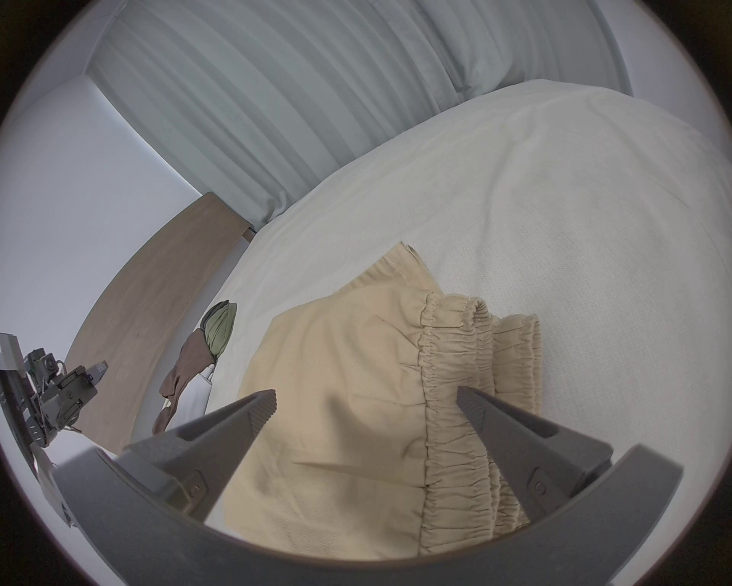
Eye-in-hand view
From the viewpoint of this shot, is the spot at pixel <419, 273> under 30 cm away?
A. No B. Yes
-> B. Yes
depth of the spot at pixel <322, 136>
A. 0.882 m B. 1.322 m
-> A. 0.882 m
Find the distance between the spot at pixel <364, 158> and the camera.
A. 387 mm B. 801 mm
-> B. 801 mm
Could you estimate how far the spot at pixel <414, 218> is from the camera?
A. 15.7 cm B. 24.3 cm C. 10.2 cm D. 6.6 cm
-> B. 24.3 cm
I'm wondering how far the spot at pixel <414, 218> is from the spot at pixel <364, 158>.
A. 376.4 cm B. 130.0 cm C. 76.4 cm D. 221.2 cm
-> C. 76.4 cm
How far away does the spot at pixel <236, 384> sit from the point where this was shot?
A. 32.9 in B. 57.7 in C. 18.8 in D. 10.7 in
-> D. 10.7 in
